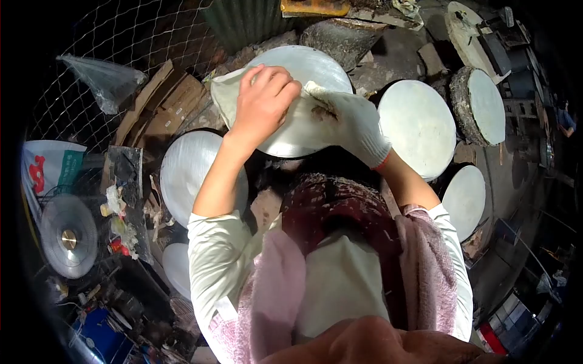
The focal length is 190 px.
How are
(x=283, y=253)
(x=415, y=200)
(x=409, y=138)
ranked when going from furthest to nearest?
1. (x=409, y=138)
2. (x=415, y=200)
3. (x=283, y=253)

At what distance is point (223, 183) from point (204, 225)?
0.085 m

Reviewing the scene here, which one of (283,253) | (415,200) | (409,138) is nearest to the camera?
(283,253)

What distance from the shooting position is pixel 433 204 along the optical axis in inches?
11.92

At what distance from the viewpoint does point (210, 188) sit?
297 millimetres

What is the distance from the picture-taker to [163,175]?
1.876 feet

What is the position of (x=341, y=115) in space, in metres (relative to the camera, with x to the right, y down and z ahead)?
(0.049, -0.109, 0.243)

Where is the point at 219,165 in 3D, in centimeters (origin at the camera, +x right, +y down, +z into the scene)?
(-14.1, -4.6, 28.1)

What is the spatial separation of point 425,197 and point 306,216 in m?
0.229

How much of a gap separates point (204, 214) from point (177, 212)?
1.379 ft

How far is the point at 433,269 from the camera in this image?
0.176m

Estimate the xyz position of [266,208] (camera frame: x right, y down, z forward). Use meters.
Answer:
(-0.298, 0.109, 1.409)

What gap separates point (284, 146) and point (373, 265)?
0.443 metres

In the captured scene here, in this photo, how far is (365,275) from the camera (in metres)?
0.207

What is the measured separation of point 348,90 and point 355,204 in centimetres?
39.4

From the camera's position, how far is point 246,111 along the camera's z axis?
0.750 ft

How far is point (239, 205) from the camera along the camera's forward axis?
1.987 ft

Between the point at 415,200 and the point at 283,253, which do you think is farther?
the point at 415,200

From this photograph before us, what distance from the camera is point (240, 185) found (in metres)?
0.597

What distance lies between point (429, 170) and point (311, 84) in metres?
0.582

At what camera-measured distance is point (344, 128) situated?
0.254m
